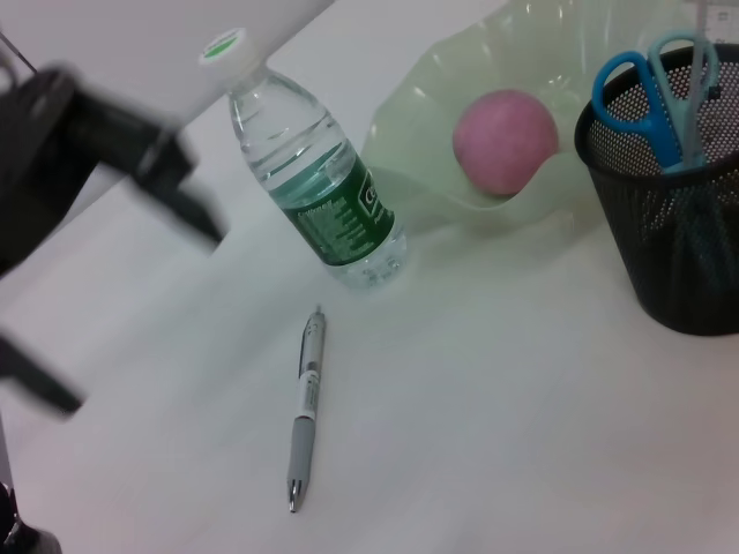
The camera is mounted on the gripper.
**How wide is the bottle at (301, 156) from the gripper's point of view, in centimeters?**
about 5.8 centimeters

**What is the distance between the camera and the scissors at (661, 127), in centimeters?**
about 30.4 centimeters

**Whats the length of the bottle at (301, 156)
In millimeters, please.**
about 182 millimeters

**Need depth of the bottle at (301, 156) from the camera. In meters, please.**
about 0.402 meters

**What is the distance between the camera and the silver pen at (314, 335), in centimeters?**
about 45.4 centimeters

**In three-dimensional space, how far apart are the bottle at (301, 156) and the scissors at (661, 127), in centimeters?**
about 19.2 centimeters

